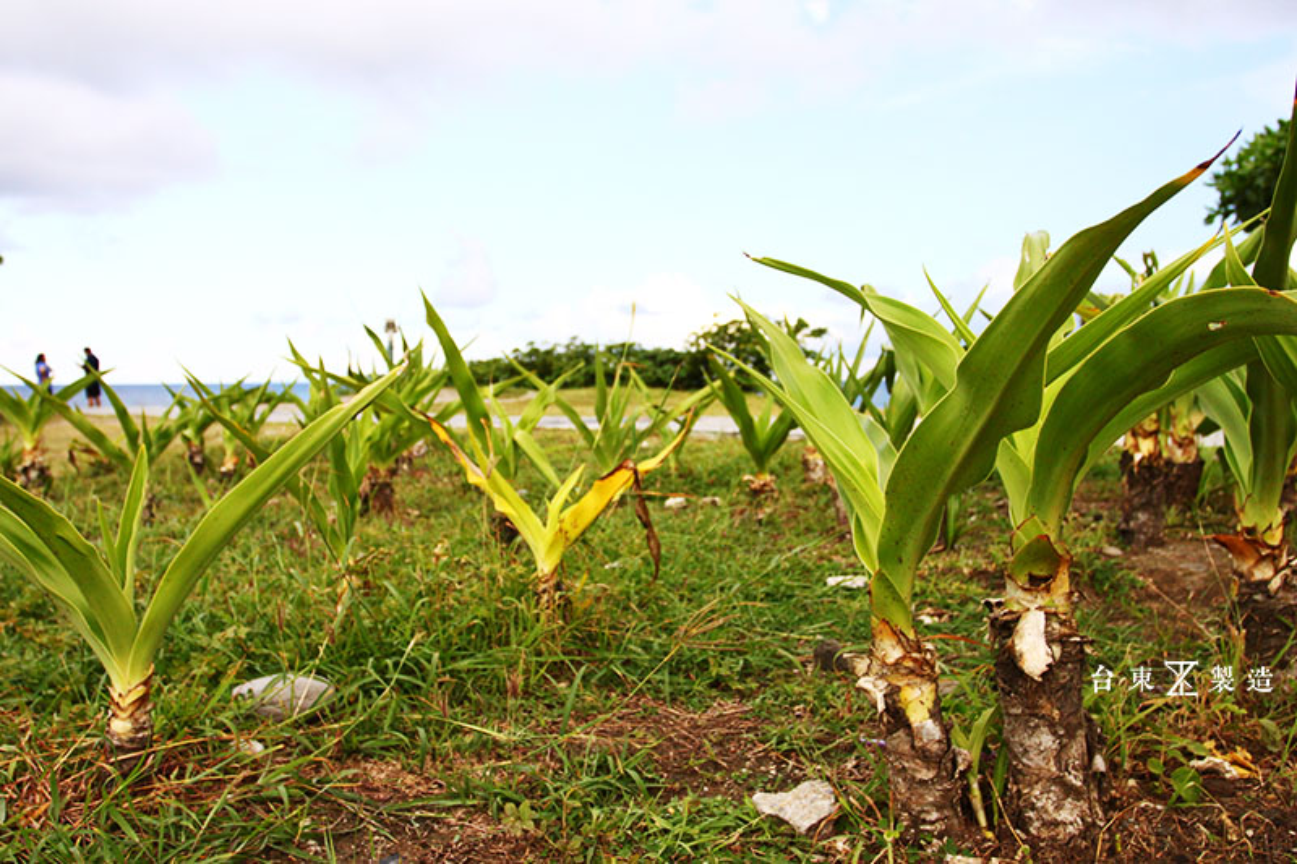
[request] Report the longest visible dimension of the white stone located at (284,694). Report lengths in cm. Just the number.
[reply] 15
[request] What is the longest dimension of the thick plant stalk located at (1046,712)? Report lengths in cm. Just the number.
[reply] 37
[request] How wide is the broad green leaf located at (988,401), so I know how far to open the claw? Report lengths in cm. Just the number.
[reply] 8
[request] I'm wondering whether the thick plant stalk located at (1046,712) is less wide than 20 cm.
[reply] yep
